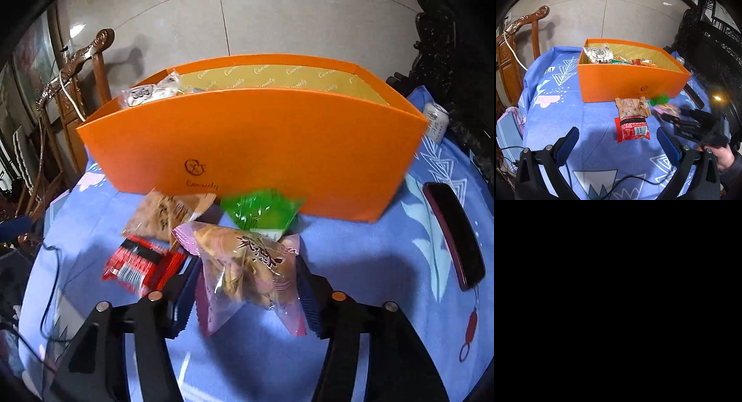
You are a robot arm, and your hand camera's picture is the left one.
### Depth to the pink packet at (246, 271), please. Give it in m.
I'd say 0.111 meters.

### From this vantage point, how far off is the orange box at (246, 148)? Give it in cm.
Roughly 12.9 centimeters.

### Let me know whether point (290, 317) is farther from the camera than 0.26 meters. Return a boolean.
false

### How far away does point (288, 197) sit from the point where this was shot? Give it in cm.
The camera is 16.1 centimeters from point (288, 197).

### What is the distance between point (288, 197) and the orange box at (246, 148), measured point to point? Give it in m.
~0.058 meters

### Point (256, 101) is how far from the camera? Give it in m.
Approximately 0.098 meters.

